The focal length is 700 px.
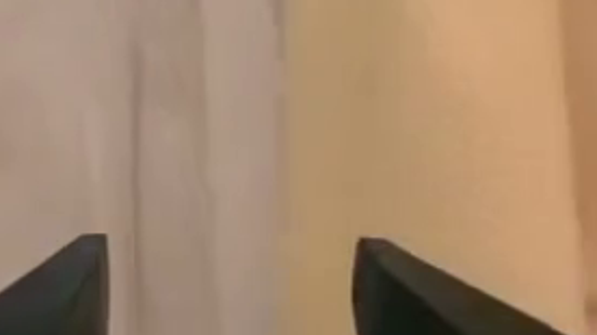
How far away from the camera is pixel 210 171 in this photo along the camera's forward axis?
0.214 meters

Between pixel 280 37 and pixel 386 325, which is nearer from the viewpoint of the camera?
pixel 386 325

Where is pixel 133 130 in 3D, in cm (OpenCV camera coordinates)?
(-5.4, -1.2, 22.4)

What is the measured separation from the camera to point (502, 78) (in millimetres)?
184

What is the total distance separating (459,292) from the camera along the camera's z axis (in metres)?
0.090

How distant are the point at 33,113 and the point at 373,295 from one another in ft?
0.569

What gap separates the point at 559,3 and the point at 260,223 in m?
0.100

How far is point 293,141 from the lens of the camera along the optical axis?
0.666 feet

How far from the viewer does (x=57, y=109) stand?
0.762 feet

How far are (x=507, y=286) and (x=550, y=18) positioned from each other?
72 millimetres

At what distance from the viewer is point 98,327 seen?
3.52 inches

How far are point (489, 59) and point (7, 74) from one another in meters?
0.163

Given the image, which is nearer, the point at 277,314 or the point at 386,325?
the point at 386,325

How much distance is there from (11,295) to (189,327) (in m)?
0.133

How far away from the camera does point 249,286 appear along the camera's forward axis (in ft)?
0.667

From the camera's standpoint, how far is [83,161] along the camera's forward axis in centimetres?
22.6

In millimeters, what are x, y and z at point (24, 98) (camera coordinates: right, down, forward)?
(-98, -25, 237)

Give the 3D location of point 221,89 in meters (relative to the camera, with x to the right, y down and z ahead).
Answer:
(-0.025, -0.025, 0.219)

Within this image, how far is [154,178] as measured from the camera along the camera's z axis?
0.715 feet

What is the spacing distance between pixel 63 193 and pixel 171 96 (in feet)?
0.161
